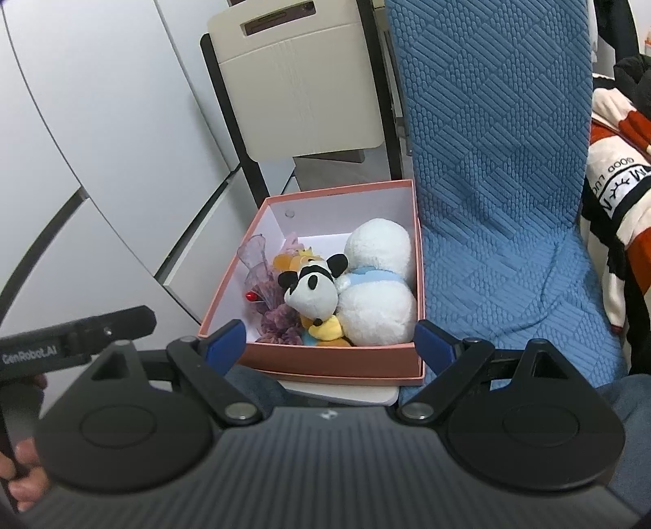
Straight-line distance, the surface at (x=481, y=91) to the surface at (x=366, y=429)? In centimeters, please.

Close to 48.7 cm.

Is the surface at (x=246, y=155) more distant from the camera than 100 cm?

no

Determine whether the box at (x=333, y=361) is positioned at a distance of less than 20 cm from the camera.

no

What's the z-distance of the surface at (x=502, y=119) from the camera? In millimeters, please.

About 397 mm from the camera.

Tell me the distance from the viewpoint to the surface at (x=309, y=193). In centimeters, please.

About 57.2 cm.

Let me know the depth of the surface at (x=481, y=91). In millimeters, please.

Depth: 380 mm.

